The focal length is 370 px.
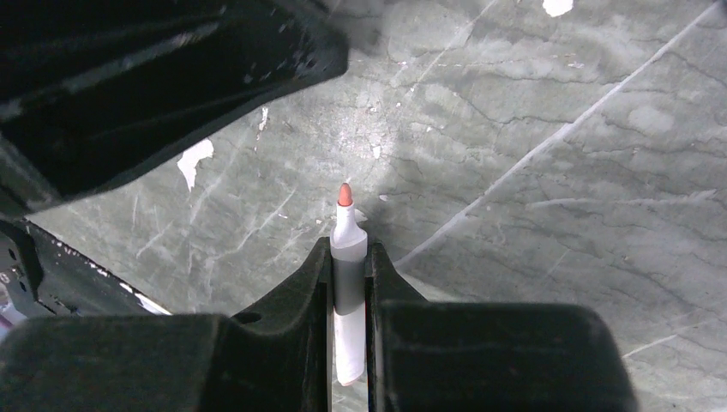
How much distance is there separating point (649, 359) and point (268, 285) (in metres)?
0.161

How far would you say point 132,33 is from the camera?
7.3 cm

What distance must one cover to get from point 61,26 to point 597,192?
0.442 ft

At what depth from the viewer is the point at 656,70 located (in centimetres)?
9.3

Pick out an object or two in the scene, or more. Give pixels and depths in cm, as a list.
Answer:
- bare-tipped pen [346,225]: 12.4 cm

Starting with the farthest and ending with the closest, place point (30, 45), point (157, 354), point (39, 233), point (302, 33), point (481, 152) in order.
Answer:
point (39, 233) → point (481, 152) → point (302, 33) → point (30, 45) → point (157, 354)

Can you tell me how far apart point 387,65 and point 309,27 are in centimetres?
3.3

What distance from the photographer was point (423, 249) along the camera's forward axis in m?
0.143

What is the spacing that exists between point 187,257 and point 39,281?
18.4 centimetres

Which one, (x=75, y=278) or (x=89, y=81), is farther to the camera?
(x=75, y=278)

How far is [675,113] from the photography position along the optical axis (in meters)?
0.096

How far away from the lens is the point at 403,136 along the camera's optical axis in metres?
0.127

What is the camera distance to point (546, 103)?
0.106 metres

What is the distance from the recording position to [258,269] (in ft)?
0.611

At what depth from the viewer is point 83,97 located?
7.6cm

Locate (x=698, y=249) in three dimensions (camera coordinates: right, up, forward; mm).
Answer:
(95, -13, 107)

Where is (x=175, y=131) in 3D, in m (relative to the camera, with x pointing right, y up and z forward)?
(-0.046, 0.017, 0.088)

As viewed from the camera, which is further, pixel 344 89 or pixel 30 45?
pixel 344 89
